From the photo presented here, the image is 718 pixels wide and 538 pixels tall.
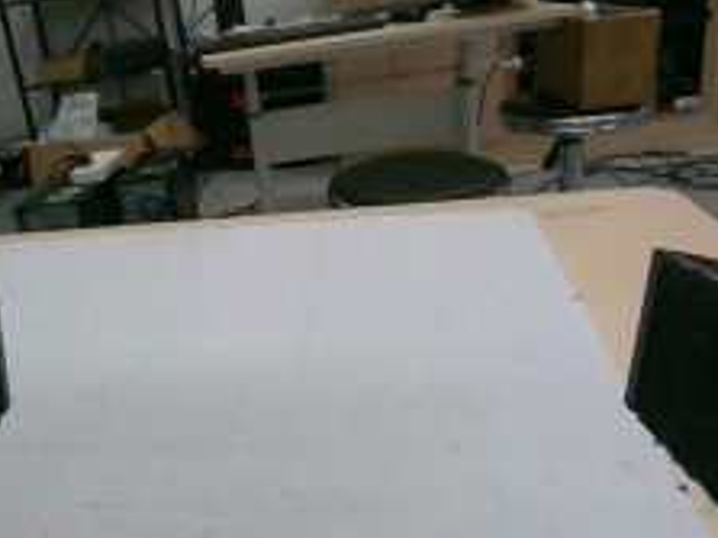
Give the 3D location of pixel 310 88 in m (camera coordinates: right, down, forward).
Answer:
(-0.198, -0.715, 2.763)

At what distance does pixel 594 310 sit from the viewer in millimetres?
372

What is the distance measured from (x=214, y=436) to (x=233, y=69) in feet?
4.041

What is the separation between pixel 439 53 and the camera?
8.267ft

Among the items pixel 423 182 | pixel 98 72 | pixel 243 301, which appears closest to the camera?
pixel 243 301

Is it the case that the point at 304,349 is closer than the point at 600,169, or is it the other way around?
the point at 304,349

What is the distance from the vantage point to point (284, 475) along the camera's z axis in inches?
9.77

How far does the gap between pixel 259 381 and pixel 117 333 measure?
9.6 cm

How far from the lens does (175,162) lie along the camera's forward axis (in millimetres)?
1869

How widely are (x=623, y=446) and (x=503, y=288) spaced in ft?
0.417

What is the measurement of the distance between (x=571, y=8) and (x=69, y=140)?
6.024 feet

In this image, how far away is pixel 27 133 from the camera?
126.17 inches

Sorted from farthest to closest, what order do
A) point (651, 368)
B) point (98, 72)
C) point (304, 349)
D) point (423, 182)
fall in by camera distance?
1. point (98, 72)
2. point (423, 182)
3. point (304, 349)
4. point (651, 368)

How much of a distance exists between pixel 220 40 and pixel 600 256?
1.330m

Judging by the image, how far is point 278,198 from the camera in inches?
98.11

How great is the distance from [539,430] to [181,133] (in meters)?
2.665

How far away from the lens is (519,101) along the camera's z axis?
169.0cm

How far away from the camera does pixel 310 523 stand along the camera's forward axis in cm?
22.6

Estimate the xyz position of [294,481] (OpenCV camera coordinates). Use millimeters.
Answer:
(-23, 74, 246)

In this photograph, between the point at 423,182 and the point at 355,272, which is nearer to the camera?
the point at 355,272

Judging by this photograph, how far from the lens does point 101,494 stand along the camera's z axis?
24.0 cm

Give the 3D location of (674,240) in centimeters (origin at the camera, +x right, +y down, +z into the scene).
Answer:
(18.2, -1.7, 44.7)

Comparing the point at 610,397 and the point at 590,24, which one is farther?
the point at 590,24
